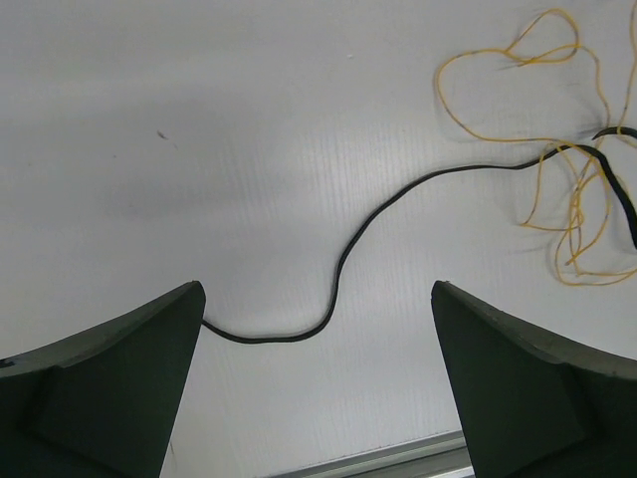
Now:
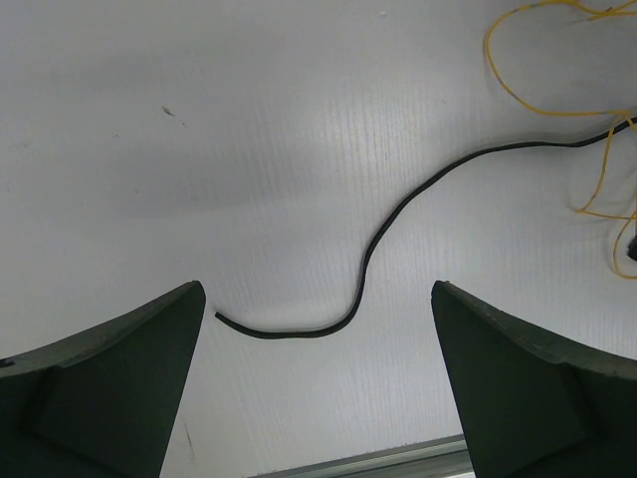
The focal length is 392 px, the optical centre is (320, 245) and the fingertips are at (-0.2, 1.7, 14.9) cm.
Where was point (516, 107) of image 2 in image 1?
[463, 135]
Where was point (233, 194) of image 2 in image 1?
[219, 210]
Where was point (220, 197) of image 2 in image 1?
[207, 212]
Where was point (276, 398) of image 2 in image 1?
[257, 403]
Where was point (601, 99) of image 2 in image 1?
[534, 129]
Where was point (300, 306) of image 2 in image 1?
[278, 313]
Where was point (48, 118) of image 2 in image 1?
[50, 141]
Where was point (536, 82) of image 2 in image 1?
[479, 114]
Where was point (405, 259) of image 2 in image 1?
[374, 268]
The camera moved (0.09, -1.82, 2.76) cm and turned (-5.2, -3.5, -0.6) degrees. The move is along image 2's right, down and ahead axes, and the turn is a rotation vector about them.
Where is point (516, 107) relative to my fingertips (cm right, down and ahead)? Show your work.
Match in image 1: (463, 135)
Lens distortion: small
Corrected for the turn = (463, 135) rotated by (5.2, 3.5, 0.6) degrees = (497, 94)
Shift in x = 497 - 516 = -19 px
Pixels from centre = 497 - 320 = 177 px
Depth = (focal length * move right - pixels from centre * move ahead) / shift = (392 * 0.09 - 177 * 2.76) / (-19) = (35.28 - 488.52) / (-19) = -453.24 / (-19) = 23.9 cm
Right of the camera: about 12.1 cm
Down from the camera: about -8.5 cm
From the fingertips = (right, down, depth) - fingertips = (12.1, -8.5, 23.9) - (-0.2, 1.7, 14.9) = (12.3, -10.2, 9.0) cm
If I closed now, would that point be between the fingertips? no
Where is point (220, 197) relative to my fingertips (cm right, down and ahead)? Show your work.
Match in image 1: (207, 212)
Lens distortion: small
Corrected for the turn = (207, 212) rotated by (5.2, 3.5, 0.6) degrees = (232, 176)
Shift in y = 176 - 197 = -21 px
Pixels from centre = 176 - 245 = -69 px
Depth = (focal length * move down - pixels from centre * move ahead) / shift = (392 * (-1.82) - (-69) * 2.76) / (-21) = (-713.44 - (-190.44)) / (-21) = -523 / (-21) = 24.9 cm
Right of the camera = (x - centre x) * depth / focal length = (220 - 320) * 24.9 / 392 = -6.4 cm
Down from the camera = (y - centre y) * depth / focal length = (197 - 245) * 24.9 / 392 = -3.0 cm
From the fingertips = (right, down, depth) - fingertips = (-6.4, -3.0, 24.9) - (-0.2, 1.7, 14.9) = (-6.2, -4.7, 10.0) cm
If I closed now, would that point be between the fingertips? no
